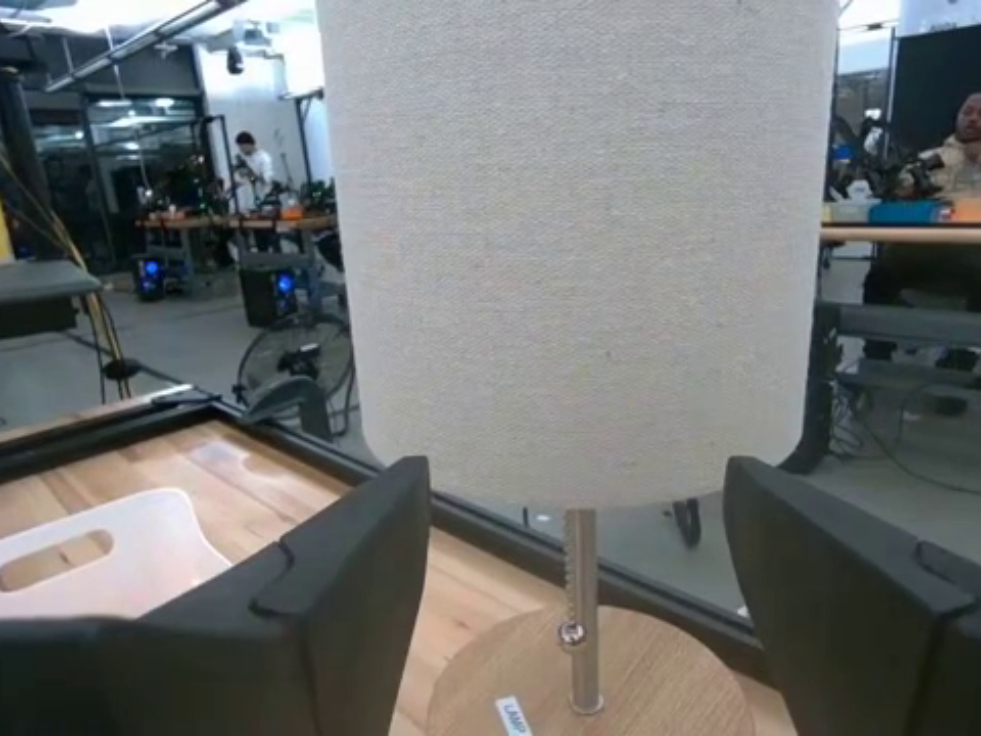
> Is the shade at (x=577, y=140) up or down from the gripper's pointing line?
Up.
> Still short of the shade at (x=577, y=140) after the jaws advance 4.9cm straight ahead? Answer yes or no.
Yes.
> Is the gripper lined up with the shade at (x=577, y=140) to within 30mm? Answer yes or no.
No.
